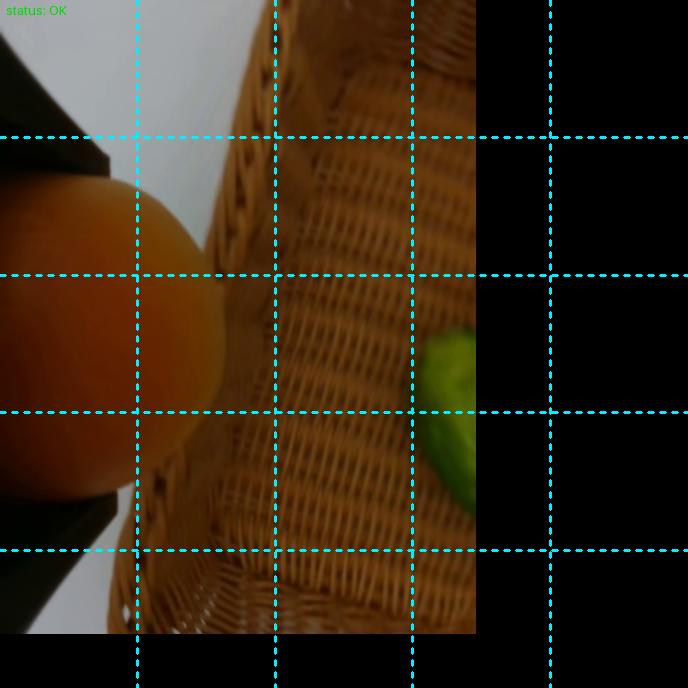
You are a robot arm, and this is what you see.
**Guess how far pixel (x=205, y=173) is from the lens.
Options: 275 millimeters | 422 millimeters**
275 millimeters

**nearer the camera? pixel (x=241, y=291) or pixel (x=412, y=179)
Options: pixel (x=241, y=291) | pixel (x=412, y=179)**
pixel (x=241, y=291)

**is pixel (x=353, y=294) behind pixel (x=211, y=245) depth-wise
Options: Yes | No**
Yes

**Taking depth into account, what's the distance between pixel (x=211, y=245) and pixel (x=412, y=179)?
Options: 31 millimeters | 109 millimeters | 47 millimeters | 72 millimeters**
109 millimeters

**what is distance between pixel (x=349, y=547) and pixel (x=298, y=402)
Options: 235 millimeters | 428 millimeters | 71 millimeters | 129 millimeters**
71 millimeters

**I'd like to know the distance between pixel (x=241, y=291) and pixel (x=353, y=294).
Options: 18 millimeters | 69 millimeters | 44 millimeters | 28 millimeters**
69 millimeters

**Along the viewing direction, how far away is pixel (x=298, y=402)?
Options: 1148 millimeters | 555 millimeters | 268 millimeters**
268 millimeters

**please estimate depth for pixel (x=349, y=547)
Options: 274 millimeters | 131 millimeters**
274 millimeters

